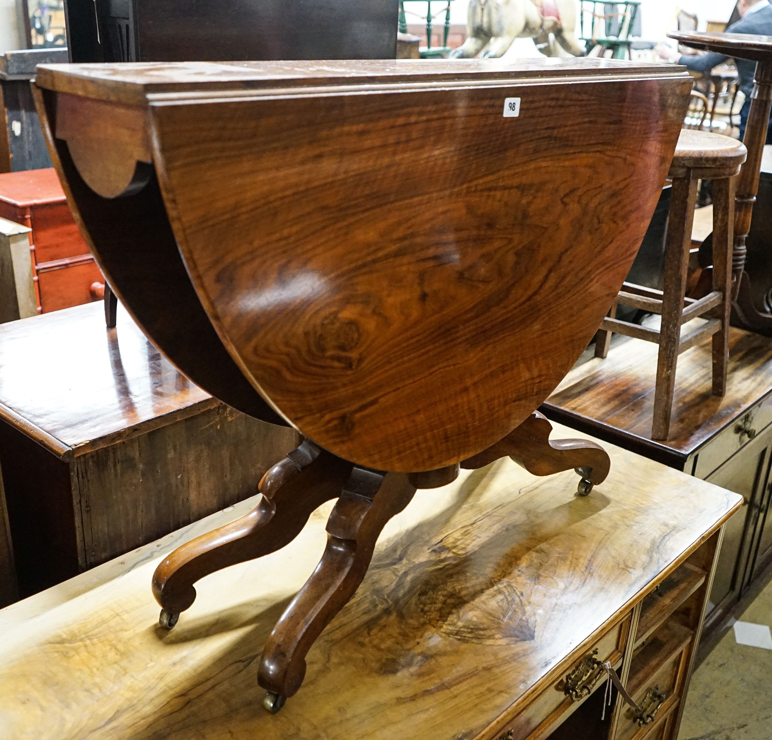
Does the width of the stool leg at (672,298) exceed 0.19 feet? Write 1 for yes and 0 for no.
0
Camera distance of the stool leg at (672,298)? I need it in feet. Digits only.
8.3
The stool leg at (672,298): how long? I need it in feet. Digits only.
1.7
